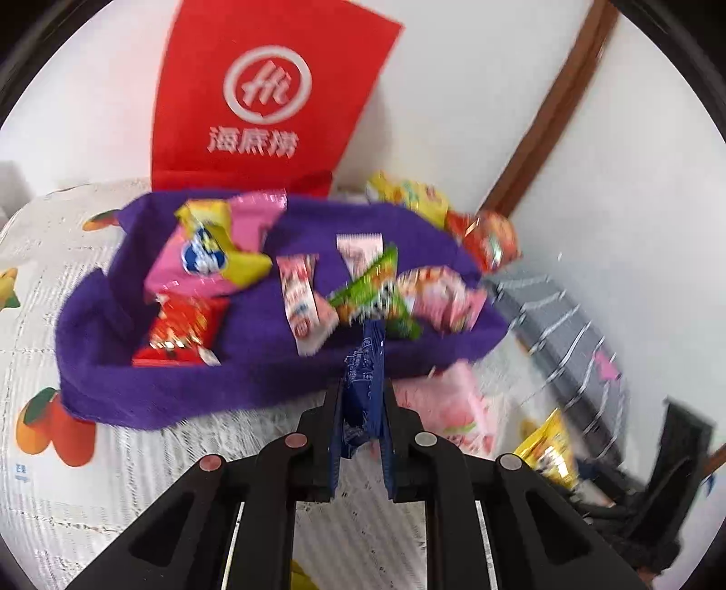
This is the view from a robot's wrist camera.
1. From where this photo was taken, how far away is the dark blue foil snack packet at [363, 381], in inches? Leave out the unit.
4.2
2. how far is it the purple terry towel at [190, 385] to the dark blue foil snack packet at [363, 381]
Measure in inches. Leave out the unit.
3.4
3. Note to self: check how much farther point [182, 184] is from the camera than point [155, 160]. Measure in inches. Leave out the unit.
1.4
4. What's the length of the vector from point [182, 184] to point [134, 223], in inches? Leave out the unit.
3.8
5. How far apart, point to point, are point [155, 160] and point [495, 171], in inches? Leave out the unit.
26.6
